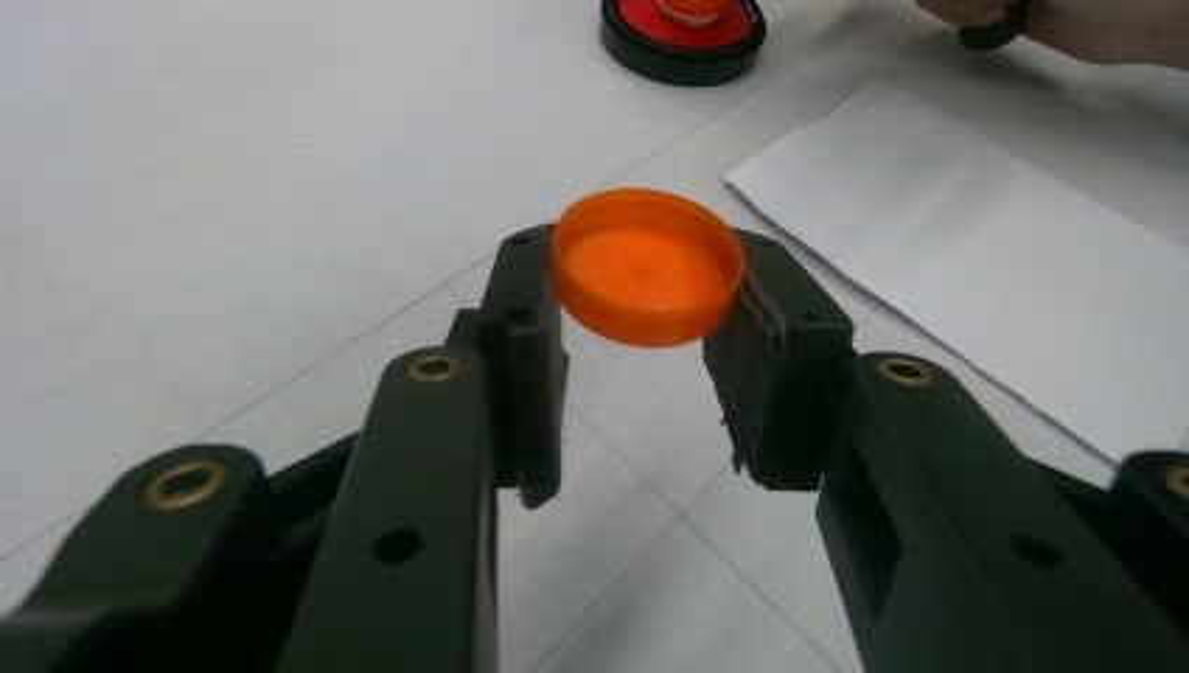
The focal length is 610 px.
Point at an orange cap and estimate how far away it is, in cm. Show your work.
Location: (646, 264)
Edge pixels: (556, 267), (744, 267)
Apparent size = 744 − 556 = 188 px
Real size ≈ 3.2 cm
Depth = focal length × real size / apparent size = 610 × 3.2 / 188 = 10.4 cm
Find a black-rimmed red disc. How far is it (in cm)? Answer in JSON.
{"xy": [682, 29], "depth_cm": 24.3}
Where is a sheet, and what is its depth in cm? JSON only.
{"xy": [982, 253], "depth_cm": 20.6}
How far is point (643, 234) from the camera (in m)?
0.113
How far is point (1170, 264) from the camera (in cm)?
21.1
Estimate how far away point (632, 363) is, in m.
0.170
